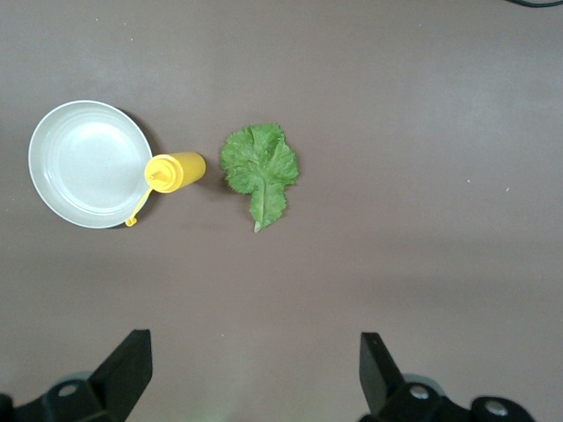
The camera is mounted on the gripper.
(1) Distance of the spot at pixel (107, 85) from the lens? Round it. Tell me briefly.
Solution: Roughly 55 centimetres from the viewpoint.
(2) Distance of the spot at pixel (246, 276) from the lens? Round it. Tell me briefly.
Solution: Roughly 61 centimetres from the viewpoint.
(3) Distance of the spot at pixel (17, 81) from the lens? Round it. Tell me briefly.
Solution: Roughly 56 centimetres from the viewpoint.
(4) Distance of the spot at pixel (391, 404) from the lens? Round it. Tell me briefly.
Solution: Roughly 10 centimetres from the viewpoint.
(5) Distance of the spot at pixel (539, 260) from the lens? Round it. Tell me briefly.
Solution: Roughly 59 centimetres from the viewpoint.
